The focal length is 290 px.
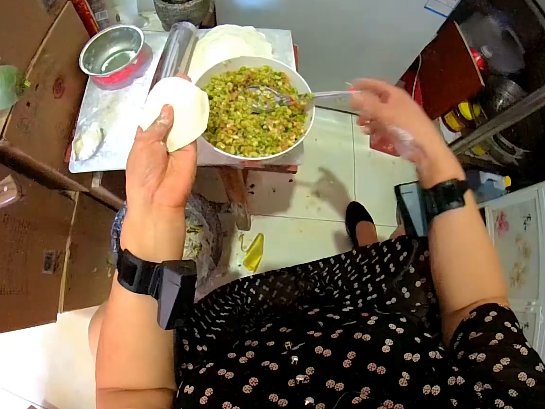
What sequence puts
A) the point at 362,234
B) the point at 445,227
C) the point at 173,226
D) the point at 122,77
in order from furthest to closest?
the point at 362,234 > the point at 122,77 > the point at 445,227 > the point at 173,226

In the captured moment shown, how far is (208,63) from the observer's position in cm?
51.4

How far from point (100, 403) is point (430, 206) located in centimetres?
45.1

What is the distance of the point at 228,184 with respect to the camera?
61.5cm

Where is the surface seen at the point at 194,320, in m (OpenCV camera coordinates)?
(-0.125, 0.188, 0.436)

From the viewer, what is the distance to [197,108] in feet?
0.98

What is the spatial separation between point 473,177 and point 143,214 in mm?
952

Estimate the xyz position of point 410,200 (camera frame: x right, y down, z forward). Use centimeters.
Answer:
(17.2, -0.8, 33.3)

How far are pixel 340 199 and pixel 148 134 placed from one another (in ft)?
2.46

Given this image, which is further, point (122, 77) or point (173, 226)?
point (122, 77)

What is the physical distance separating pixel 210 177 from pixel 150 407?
0.48 m

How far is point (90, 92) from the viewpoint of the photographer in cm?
44.7

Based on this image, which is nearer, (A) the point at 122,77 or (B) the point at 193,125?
(B) the point at 193,125

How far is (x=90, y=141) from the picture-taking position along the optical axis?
1.333ft

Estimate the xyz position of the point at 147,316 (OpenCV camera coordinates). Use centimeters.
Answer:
(-12.4, 11.1, 25.6)

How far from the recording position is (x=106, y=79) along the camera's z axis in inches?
16.21

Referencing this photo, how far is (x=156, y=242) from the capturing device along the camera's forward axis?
0.27 m

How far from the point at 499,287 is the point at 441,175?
0.15 m

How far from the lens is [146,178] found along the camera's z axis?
0.858 ft

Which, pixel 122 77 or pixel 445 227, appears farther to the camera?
pixel 122 77

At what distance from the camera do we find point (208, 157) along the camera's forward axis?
45.5cm

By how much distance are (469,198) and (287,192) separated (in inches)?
25.15

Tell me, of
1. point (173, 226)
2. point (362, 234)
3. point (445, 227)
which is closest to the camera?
point (173, 226)
